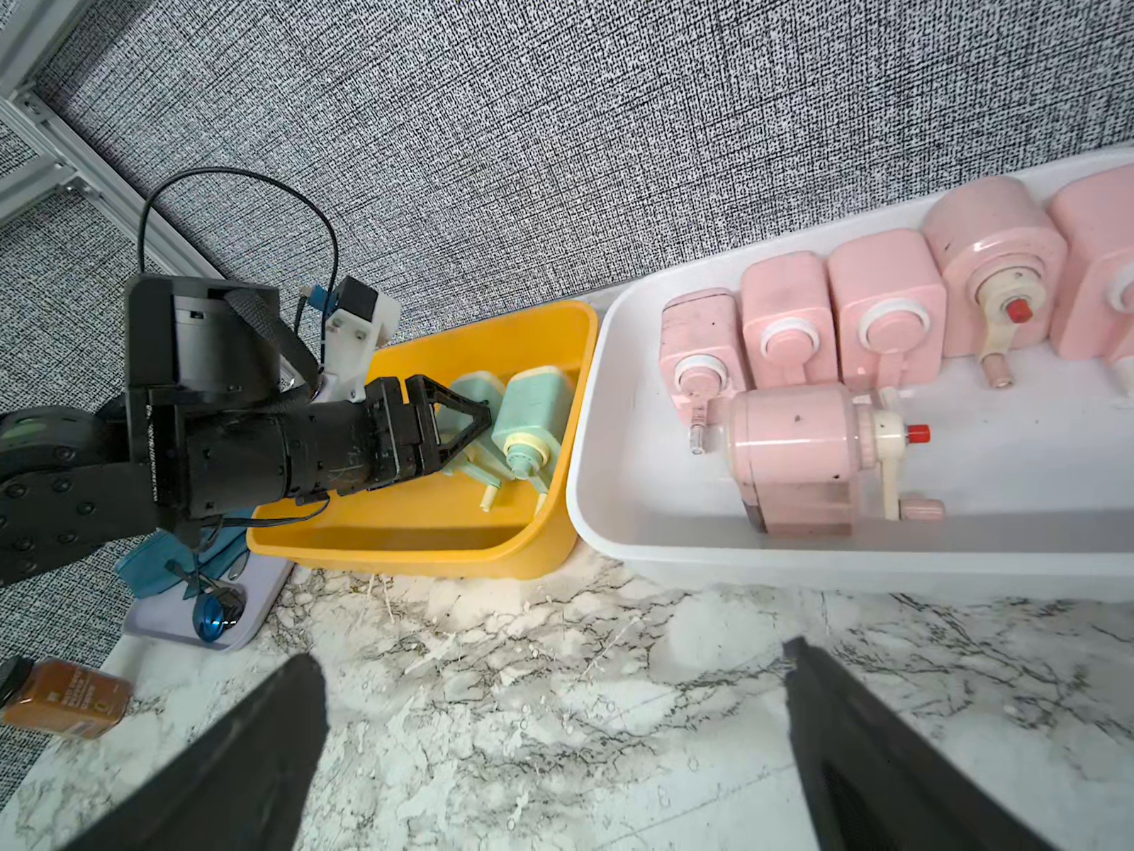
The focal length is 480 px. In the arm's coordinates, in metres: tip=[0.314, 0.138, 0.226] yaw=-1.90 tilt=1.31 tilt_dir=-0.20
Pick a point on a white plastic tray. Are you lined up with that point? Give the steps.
White plastic tray: pixel (1092, 488)
Spot straight below the gripper: (756, 847)
Error right in the picture ≈ 0.208 m
Error up in the picture ≈ 0.123 m
Picture right, in the arm's axes = (cos(yaw), sin(yaw)) = (cos(-1.90), sin(-1.90)) = (-0.323, -0.946)
Picture up, in the arm's axes = (-sin(yaw), cos(yaw)) = (0.946, -0.323)
Move = error right × picture right + error up × picture up = 0.208 × (-0.323, -0.946) + 0.123 × (0.946, -0.323) = (0.049, -0.236) m
Goal = tip + move = (0.314, 0.138) + (0.049, -0.236) = (0.363, -0.098) m
Distance to move = √(0.049² + (-0.236)²) = 0.241 m
Lined up (within 0.02 m)? 0.241 ≥ 0.02, so no
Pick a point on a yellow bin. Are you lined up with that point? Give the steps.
Yellow bin: pixel (417, 527)
Spot straight below the gripper: (756, 847)
Error right in the picture ≈ -0.261 m
Error up in the picture ≈ 0.241 m
Picture right, in the arm's axes = (cos(yaw), sin(yaw)) = (cos(-1.90), sin(-1.90)) = (-0.323, -0.946)
Picture up, in the arm's axes = (-sin(yaw), cos(yaw)) = (0.946, -0.323)
Move = error right × picture right + error up × picture up = -0.261 × (-0.323, -0.946) + 0.241 × (0.946, -0.323) = (0.312, 0.169) m
Goal = tip + move = (0.314, 0.138) + (0.312, 0.169) = (0.626, 0.307) m
Distance to move = √(0.312² + 0.169²) = 0.355 m
Lined up (within 0.02 m)? 0.355 ≥ 0.02, so no
